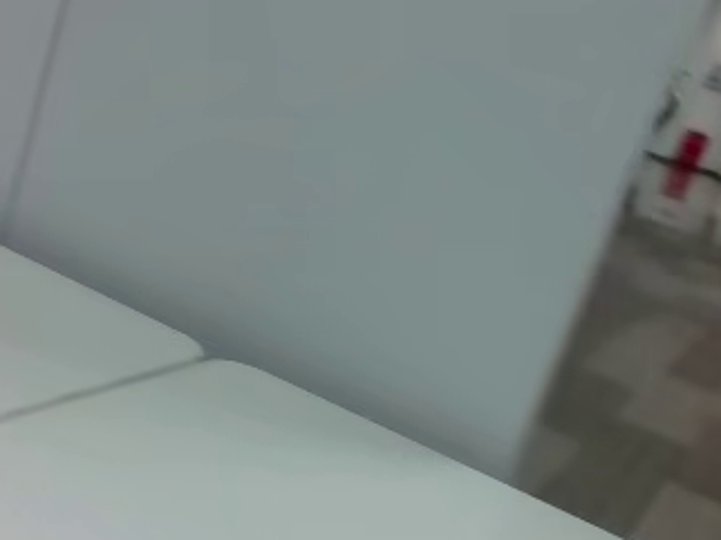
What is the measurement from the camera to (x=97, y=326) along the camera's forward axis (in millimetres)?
828

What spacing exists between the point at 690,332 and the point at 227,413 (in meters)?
4.09

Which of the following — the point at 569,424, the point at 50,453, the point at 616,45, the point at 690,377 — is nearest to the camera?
the point at 50,453

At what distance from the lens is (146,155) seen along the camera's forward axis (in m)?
0.91

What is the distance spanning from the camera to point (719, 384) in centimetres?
414.5

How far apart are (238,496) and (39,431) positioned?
0.10 metres

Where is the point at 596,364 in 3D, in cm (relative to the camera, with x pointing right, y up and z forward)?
(66.4, -26.7, 389.2)

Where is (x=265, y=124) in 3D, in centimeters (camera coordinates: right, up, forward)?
(-6.1, 9.3, 87.5)

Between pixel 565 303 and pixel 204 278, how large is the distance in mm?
238

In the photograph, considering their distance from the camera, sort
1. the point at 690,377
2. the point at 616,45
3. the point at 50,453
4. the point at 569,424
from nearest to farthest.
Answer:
1. the point at 50,453
2. the point at 616,45
3. the point at 569,424
4. the point at 690,377

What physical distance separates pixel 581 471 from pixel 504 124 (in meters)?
2.22

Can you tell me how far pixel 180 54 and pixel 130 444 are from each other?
31.9cm

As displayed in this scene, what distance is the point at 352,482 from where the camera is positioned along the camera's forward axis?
717 mm

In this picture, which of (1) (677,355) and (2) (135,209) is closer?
(2) (135,209)

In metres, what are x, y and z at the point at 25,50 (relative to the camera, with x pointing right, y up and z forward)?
(-0.228, 0.150, 0.926)

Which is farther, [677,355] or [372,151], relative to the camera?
[677,355]

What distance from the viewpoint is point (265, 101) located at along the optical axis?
87.3 cm

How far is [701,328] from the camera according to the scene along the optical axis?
479.7cm

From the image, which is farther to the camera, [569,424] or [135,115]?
[569,424]

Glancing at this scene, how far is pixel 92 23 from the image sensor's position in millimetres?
906

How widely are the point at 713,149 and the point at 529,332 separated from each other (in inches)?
199.20

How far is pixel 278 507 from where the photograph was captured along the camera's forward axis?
0.65 meters

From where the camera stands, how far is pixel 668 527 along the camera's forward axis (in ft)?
9.21
